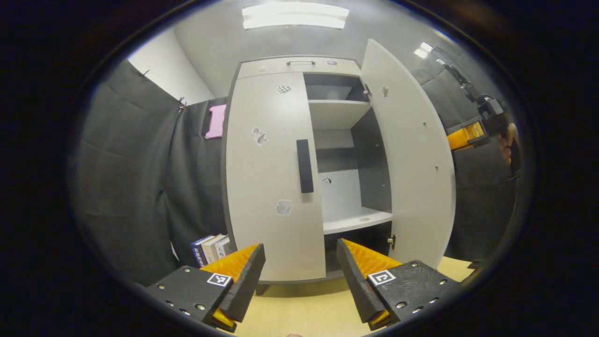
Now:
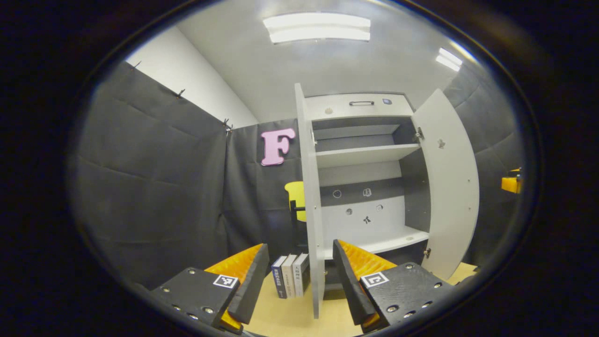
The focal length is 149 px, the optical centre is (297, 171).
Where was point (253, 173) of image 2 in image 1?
[196, 147]
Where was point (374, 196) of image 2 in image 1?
[320, 167]
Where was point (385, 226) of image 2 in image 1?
[335, 204]
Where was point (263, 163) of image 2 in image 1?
[206, 136]
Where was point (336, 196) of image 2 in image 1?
hidden
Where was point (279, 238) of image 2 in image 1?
[216, 216]
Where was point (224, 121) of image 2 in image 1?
[180, 100]
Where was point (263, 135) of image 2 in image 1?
[211, 109]
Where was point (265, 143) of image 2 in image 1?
[211, 117]
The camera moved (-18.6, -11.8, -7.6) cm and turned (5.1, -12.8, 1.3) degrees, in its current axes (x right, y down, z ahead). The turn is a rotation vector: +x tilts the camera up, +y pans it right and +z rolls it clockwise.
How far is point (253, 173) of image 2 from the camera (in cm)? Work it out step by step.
Same point in image 1: (196, 147)
Lens distortion: too large to triangulate
Estimated depth: about 113.8 cm
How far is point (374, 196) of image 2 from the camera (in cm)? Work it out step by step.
Same point in image 1: (320, 167)
Lens distortion: too large to triangulate
Estimated depth: about 74.6 cm
